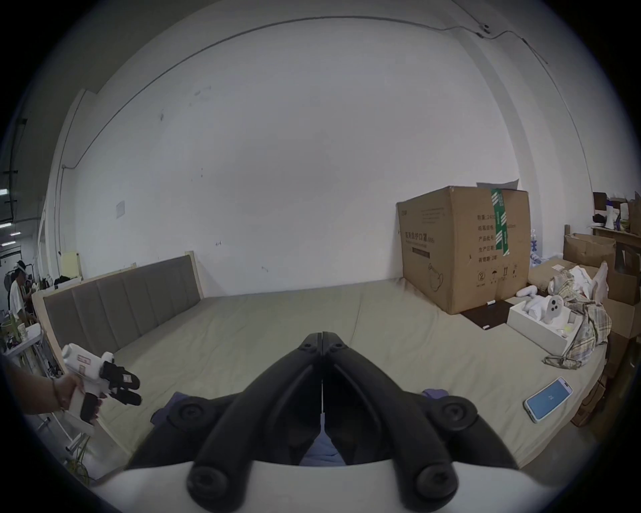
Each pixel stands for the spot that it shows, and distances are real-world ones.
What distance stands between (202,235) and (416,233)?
1.429m

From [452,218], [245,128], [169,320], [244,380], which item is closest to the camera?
[244,380]

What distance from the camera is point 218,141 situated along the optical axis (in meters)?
1.132

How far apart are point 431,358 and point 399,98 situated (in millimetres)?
1617

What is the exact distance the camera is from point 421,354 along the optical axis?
0.448m

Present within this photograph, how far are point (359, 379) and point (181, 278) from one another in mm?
1420

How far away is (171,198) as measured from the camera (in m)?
1.211

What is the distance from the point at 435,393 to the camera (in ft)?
0.909

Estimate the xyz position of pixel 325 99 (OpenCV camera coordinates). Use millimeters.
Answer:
(34, -1129, 1059)

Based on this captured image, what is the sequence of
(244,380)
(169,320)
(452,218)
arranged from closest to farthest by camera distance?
(244,380)
(452,218)
(169,320)

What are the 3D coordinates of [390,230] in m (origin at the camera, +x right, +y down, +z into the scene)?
(0.462, -0.170, 1.181)

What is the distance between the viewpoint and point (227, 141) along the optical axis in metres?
1.131

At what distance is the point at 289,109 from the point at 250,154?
441mm

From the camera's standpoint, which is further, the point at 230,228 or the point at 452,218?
the point at 230,228

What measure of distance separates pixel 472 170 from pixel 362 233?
3.503 ft

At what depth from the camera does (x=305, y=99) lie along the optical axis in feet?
3.490

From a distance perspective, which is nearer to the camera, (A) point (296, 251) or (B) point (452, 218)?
(B) point (452, 218)

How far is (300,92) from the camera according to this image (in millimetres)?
1054

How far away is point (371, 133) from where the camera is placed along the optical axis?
1.086 meters

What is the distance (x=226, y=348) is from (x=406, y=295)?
2.789 feet

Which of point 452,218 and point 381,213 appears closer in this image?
point 452,218

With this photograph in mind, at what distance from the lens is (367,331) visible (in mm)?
629

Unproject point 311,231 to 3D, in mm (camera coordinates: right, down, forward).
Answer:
(-55, -164, 1206)
